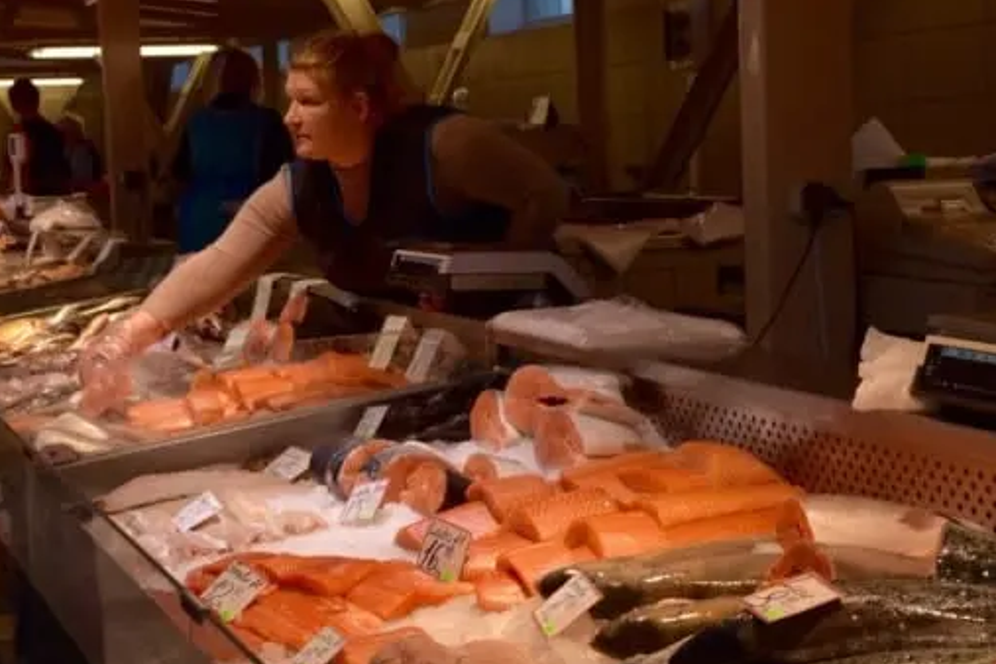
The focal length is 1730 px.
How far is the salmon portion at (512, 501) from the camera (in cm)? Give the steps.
Endpoints: (468, 500), (556, 487)
True size: about 17.3 cm
Apparent size = sqrt((556 - 468)^2 + (500 - 487)^2) = 89 px
Depth = focal length * true size / apparent size = 1730 * 17.3 / 89 = 336.3 cm
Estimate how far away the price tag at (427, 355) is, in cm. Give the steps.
Endpoints: (436, 329), (414, 383)
True size: about 15.0 cm
Apparent size = sqrt((436 - 414)^2 + (383 - 329)^2) = 58 px
Depth = focal length * true size / apparent size = 1730 * 15.0 / 58 = 447.4 cm
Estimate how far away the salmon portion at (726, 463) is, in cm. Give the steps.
Endpoints: (677, 456), (780, 476)
True size: about 19.5 cm
Apparent size = sqrt((780 - 677)^2 + (476 - 456)^2) = 105 px
Depth = focal length * true size / apparent size = 1730 * 19.5 / 105 = 321.3 cm
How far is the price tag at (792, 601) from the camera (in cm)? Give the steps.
Endpoints: (747, 612), (831, 584)
True size: about 11.9 cm
Apparent size = sqrt((831 - 747)^2 + (612 - 584)^2) = 89 px
Depth = focal length * true size / apparent size = 1730 * 11.9 / 89 = 231.3 cm
